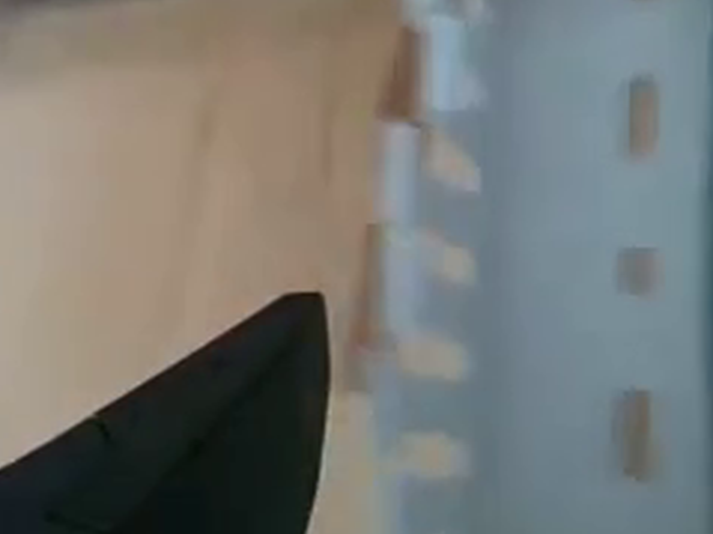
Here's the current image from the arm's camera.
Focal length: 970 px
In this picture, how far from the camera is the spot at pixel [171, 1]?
Approx. 8.3 inches.

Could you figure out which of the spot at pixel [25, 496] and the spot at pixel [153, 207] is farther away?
The spot at pixel [153, 207].

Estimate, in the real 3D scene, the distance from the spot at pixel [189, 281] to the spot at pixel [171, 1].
Approx. 2.5 inches.

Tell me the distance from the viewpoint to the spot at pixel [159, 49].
Approx. 8.2 inches.

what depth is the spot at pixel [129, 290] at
Approx. 7.8 inches.

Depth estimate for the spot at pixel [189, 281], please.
Approx. 7.6 inches.

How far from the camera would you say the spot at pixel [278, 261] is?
Approx. 7.3 inches.

